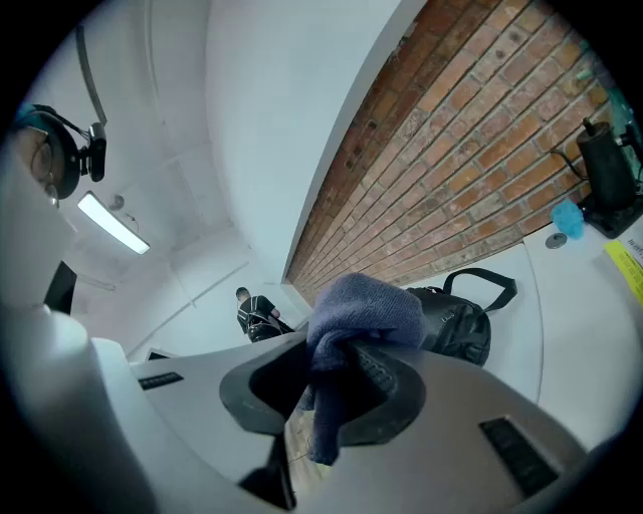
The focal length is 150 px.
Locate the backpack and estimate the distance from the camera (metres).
(x=457, y=324), 0.25 m
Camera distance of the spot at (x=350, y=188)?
around 0.69 m
